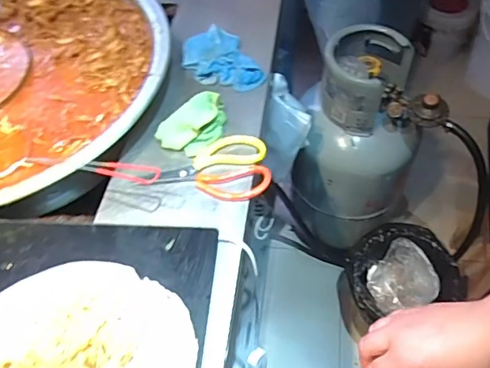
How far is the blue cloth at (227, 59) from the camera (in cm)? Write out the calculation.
Opposite edges: (201, 32), (247, 91)
Physical span ≈ 12.4 cm
Apparent span = √((247 − 201)² + (91 − 32)²) = 75 px
Focal length ≈ 480 px
Depth = focal length × physical span ÷ apparent span = 480 × 12.4 ÷ 75 = 79.4 cm
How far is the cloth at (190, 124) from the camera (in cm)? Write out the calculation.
Opposite edges: (161, 147), (221, 99)
Physical span ≈ 11.3 cm
Apparent span = √((221 − 161)² + (147 − 99)²) = 77 px
Depth = focal length × physical span ÷ apparent span = 480 × 11.3 ÷ 77 = 70.4 cm
